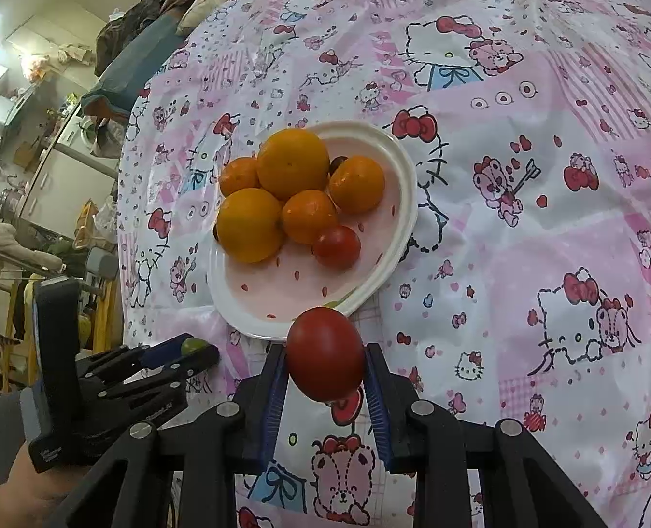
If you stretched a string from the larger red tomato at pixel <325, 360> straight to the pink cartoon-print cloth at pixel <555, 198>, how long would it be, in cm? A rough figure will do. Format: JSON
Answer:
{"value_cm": 18}
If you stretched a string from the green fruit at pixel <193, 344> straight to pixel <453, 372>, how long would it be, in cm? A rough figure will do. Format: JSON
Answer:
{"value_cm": 21}
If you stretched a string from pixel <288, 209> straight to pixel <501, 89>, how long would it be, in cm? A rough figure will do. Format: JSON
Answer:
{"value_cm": 20}
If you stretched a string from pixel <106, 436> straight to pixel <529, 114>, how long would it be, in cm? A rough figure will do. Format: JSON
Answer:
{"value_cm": 34}
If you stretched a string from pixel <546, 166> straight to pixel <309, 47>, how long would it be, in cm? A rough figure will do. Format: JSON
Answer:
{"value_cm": 34}
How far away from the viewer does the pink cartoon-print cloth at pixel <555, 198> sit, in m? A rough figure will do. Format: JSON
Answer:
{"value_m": 0.15}
